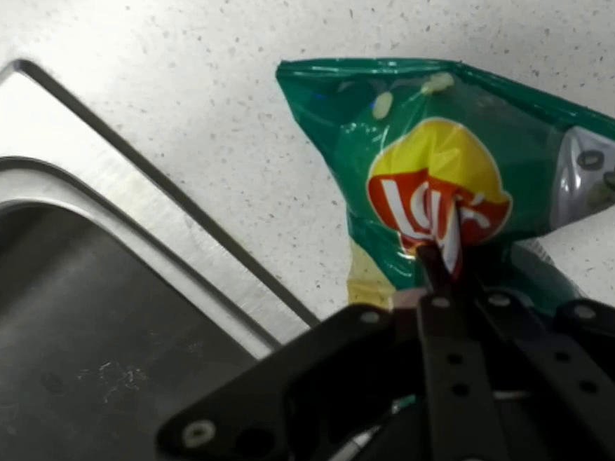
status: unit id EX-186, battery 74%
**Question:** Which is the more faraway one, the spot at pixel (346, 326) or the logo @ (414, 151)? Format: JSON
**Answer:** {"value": "logo @ (414, 151)"}

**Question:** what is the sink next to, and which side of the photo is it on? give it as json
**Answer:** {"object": "sink", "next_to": "speckled countertop", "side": "left"}

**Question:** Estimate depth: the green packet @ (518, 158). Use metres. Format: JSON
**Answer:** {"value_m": 0.135}

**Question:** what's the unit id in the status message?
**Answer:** EX-186

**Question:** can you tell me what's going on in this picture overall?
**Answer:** a dark gripper is reaching in from the bottom and seems to be pinching a shiny snack packet over a pale speckled counter. a metal sink takes up the lower left side.

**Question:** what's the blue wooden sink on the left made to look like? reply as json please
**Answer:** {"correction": "the sink isn't blue or wooden, it's grey and looks like metal"}

